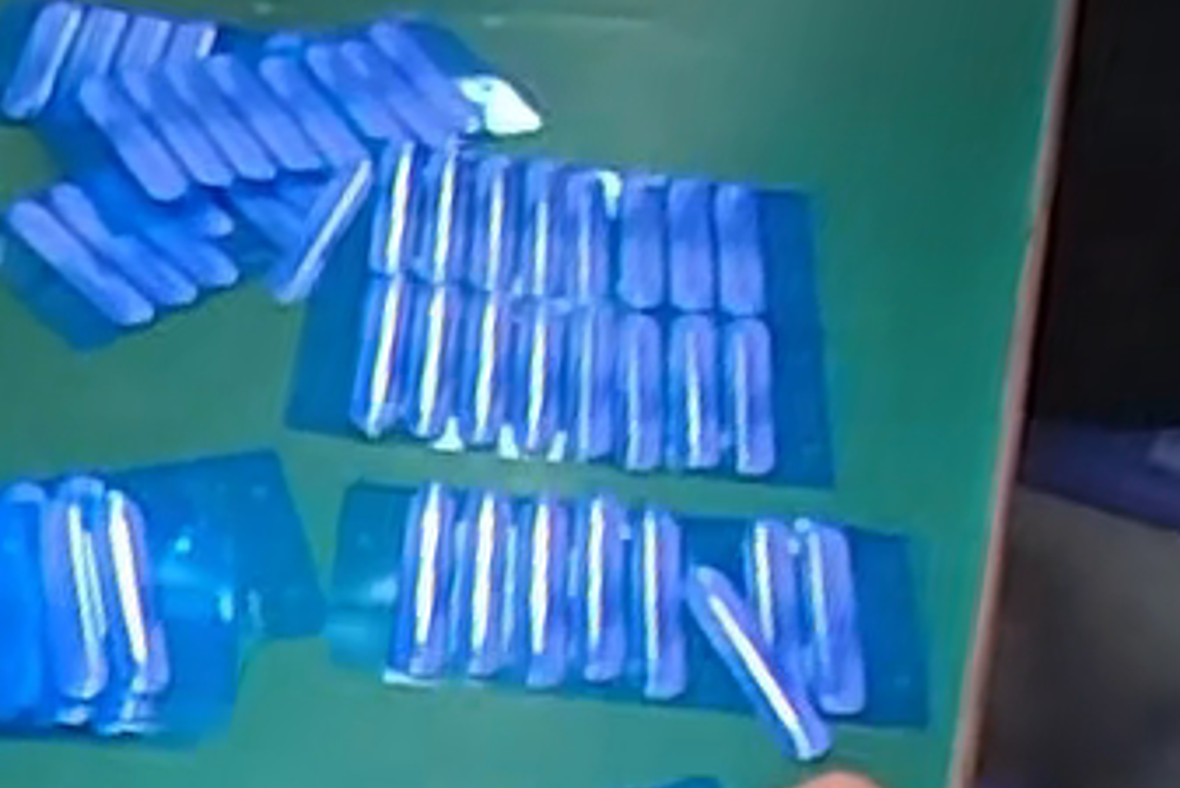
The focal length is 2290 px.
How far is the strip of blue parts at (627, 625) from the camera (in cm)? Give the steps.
Opposite edges: (331, 572), (926, 644)
Physical size ≈ 12.1 cm
Size in the image = √((926 - 331)² + (644 - 572)²) = 599 px
Depth = focal length × physical size / size in the image = 2290 × 12.1 / 599 = 46.3 cm
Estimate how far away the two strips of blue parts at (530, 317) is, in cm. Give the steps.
Opposite edges: (315, 286), (821, 341)
Physical size ≈ 11.8 cm
Size in the image = √((821 - 315)² + (341 - 286)²) = 509 px
Depth = focal length × physical size / size in the image = 2290 × 11.8 / 509 = 53.1 cm
